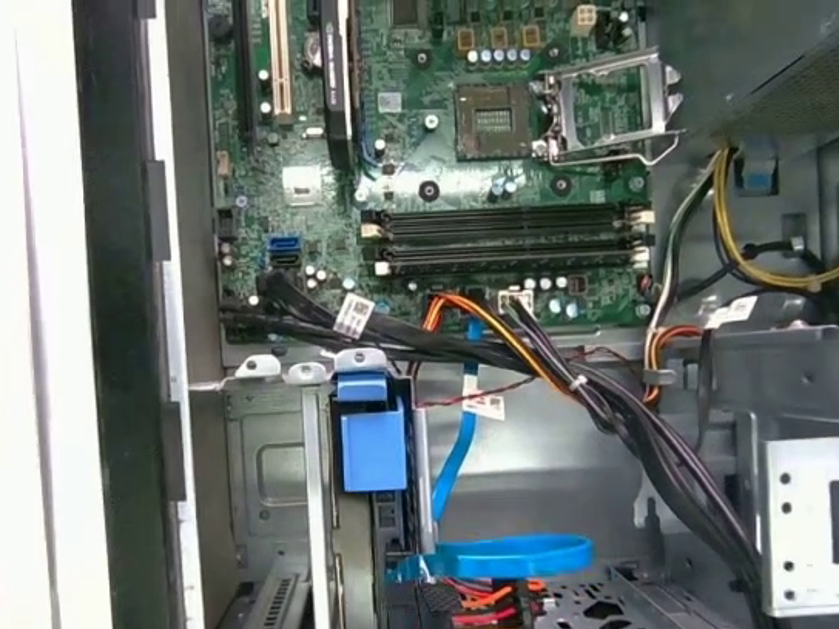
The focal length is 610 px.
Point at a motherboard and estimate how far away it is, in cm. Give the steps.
Pixel: (386, 173)
Edge pixels: (215, 165), (643, 165)
Apparent span = 643 - 215 = 428 px
Real span ≈ 24.1 cm
Distance = focal length · real span / apparent span = 610 · 24.1 / 428 = 34.3 cm
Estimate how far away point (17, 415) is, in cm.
36.0
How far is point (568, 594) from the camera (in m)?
0.343
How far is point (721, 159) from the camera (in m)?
0.333
